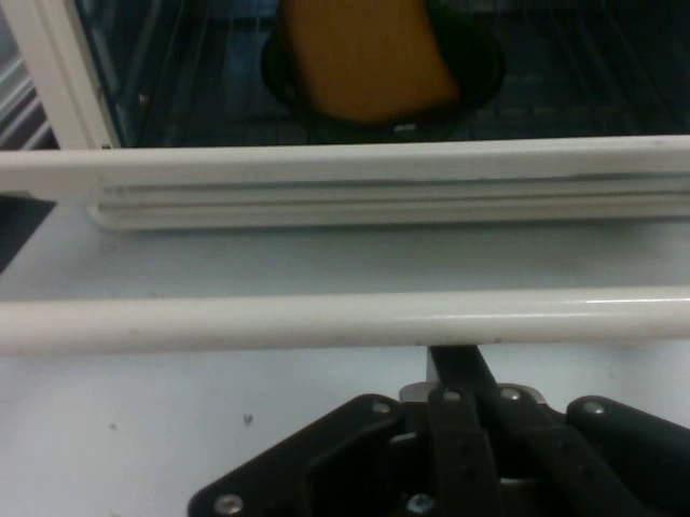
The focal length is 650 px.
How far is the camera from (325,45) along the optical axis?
0.441 metres

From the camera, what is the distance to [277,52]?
453 mm

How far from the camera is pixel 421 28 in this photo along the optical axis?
44.6 cm

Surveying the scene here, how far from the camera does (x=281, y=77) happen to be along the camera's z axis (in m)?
0.452

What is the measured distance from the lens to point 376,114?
0.449 metres

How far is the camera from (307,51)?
440 mm

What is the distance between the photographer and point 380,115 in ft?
1.473
